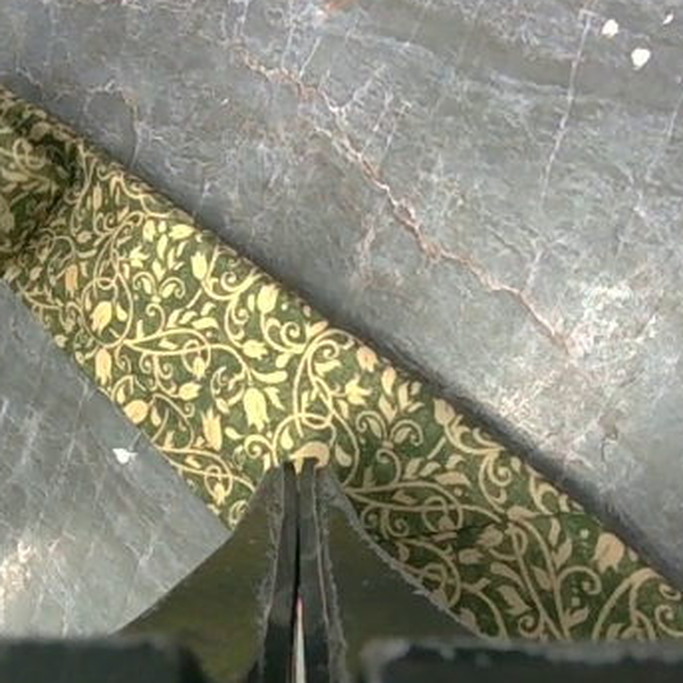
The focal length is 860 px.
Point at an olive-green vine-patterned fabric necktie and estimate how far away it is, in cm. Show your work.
Pixel: (247, 384)
Opposite edges: (194, 488), (319, 316)
Size in the image = √((319 − 194)² + (488 − 316)²) = 213 px
Physical size ≈ 4.3 cm
Depth = focal length × physical size / size in the image = 860 × 4.3 / 213 = 17.4 cm
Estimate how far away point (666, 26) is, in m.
0.132
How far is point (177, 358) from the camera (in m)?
0.173
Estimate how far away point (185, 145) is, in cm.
18.8
